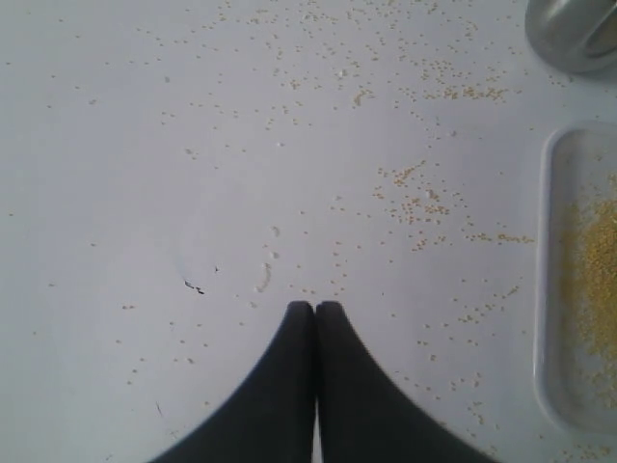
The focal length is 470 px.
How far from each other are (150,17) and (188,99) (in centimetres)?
7.3

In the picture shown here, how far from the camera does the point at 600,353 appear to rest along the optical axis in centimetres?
28.2

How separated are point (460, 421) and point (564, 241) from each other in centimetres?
12.8

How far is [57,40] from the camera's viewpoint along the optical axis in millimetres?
342

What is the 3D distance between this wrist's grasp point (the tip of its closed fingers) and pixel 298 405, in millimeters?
46

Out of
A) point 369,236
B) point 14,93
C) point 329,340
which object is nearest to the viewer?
point 329,340

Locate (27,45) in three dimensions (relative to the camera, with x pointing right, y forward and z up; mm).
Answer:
(-199, 341, 117)

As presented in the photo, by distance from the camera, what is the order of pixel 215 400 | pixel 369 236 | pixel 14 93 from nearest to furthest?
pixel 215 400, pixel 369 236, pixel 14 93

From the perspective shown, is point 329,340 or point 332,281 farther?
point 332,281

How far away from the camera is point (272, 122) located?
325 millimetres

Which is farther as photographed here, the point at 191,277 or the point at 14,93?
the point at 14,93

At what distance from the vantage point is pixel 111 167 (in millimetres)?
315

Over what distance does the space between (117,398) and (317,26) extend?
27.8 cm

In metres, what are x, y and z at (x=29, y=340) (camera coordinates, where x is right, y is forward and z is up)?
(-0.165, 0.284, -0.077)

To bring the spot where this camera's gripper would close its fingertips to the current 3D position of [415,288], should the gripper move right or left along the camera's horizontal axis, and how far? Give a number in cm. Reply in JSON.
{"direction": "right", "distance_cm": 6.5}

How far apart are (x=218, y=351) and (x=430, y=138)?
19.4 cm

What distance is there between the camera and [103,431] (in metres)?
0.271

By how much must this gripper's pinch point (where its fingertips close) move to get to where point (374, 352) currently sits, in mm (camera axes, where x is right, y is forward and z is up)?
(38, 164, -53)

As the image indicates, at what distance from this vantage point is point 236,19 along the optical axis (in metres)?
0.348

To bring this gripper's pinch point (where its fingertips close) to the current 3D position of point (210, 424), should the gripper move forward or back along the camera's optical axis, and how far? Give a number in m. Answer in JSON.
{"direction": "back", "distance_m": 0.051}

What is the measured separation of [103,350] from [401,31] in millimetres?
291

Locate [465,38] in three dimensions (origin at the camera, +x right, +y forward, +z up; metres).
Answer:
(0.113, 0.344, 0.123)

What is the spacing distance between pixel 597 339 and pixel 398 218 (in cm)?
13.5

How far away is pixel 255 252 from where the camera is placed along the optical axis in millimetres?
300

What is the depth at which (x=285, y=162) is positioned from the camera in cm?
31.7

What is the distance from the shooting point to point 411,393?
0.912ft

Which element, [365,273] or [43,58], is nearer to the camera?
[365,273]
